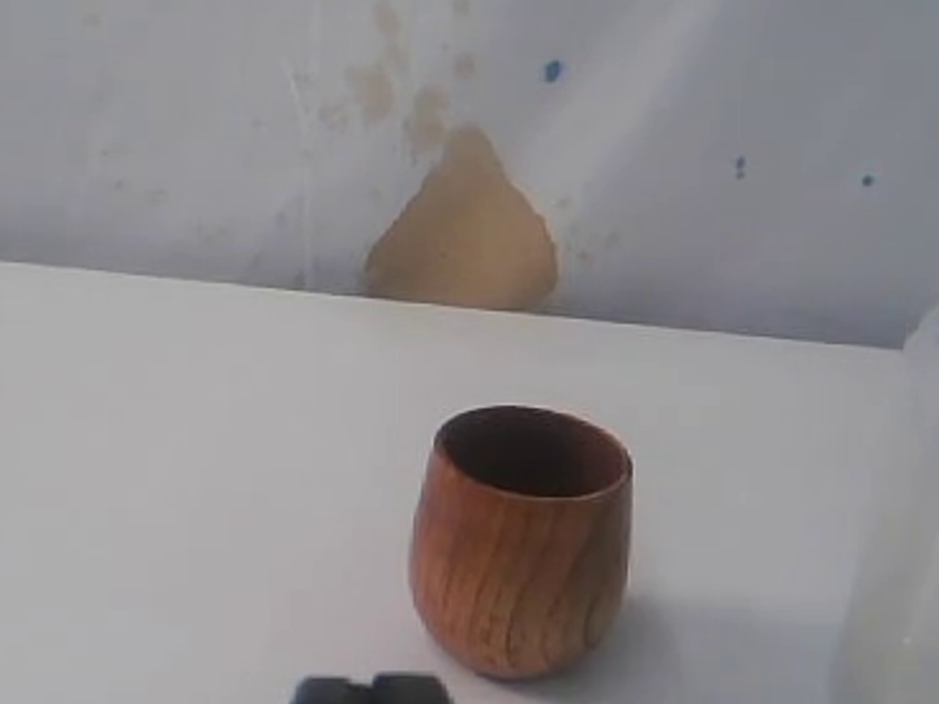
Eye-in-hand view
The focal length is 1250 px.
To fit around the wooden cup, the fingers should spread 6.9cm.
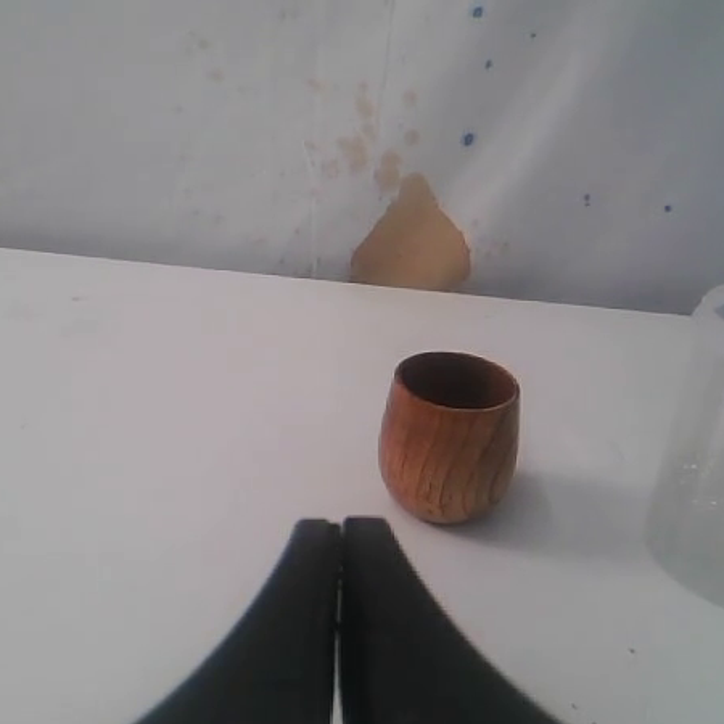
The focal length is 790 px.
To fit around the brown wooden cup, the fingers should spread 7.0cm.
